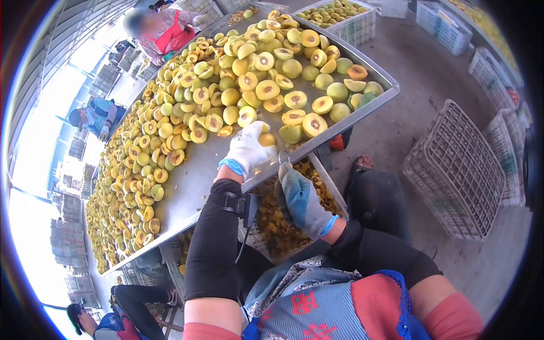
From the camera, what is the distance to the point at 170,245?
713 mm

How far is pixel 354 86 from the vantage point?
0.38 metres

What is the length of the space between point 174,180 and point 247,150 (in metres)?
0.40

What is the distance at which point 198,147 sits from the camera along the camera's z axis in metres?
0.58

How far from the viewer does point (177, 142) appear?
575 millimetres

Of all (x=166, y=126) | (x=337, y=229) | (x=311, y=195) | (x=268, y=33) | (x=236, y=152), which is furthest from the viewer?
(x=166, y=126)

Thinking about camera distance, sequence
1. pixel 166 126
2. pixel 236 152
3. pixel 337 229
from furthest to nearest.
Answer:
pixel 166 126 → pixel 236 152 → pixel 337 229

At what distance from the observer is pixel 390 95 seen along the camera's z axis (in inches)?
12.50

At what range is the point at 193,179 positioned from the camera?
1.755 feet

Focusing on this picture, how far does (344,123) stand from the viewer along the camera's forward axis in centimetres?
34.7

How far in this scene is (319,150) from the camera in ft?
1.68

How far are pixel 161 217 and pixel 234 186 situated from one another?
0.46 m

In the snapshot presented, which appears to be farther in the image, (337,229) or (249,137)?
(249,137)

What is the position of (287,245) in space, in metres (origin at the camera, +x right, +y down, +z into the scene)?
(0.058, 0.289, 0.595)

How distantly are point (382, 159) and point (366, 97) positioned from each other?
47.2cm

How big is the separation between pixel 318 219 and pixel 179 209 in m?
0.47

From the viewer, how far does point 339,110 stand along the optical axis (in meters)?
0.39

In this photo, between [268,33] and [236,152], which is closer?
[236,152]

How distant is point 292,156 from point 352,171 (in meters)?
0.43

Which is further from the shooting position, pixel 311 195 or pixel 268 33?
pixel 268 33

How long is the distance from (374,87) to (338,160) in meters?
0.46

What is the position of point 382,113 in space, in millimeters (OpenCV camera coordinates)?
(586, -280, 751)

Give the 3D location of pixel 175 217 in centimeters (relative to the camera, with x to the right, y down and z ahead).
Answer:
(-33.2, 17.4, 52.1)
